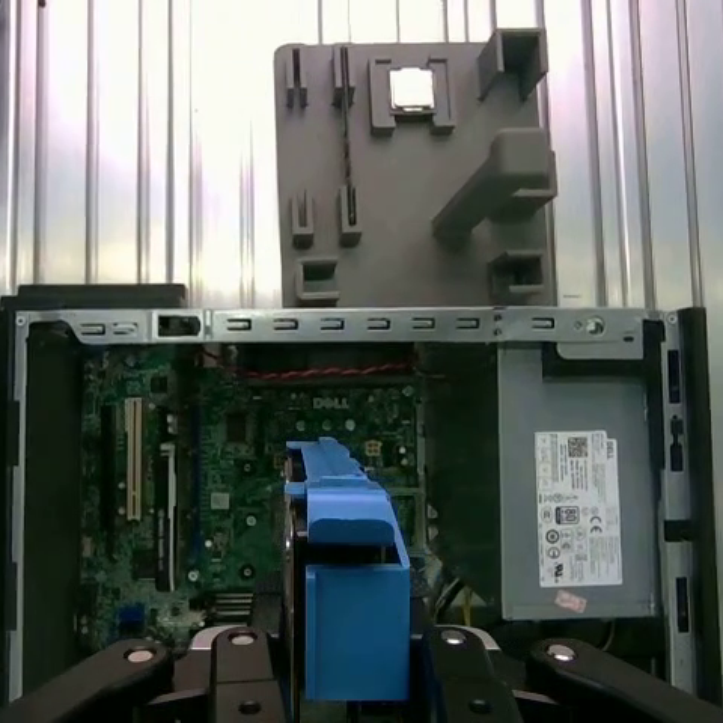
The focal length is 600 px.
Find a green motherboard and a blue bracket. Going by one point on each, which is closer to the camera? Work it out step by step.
Green motherboard: pixel (186, 436), depth ≈ 38.4 cm
Blue bracket: pixel (356, 603), depth ≈ 11.7 cm
Depths: 11.7 < 38.4
Answer: blue bracket
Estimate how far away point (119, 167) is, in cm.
46.3
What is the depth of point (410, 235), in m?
0.460
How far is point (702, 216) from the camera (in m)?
0.478
